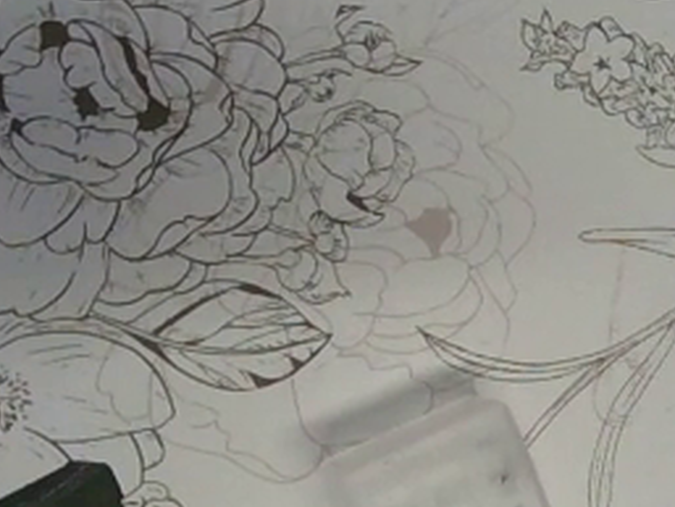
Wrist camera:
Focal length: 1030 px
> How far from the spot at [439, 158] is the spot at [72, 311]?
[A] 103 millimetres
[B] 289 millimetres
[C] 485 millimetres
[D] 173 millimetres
A
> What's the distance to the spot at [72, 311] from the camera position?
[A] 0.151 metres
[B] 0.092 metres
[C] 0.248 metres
C
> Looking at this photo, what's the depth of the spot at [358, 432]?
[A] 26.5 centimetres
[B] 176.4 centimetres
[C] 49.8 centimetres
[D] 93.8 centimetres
A
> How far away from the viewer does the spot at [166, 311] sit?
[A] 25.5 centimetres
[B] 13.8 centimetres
A
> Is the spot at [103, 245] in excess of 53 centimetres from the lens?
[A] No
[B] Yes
A
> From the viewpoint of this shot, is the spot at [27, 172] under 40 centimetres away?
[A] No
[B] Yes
B
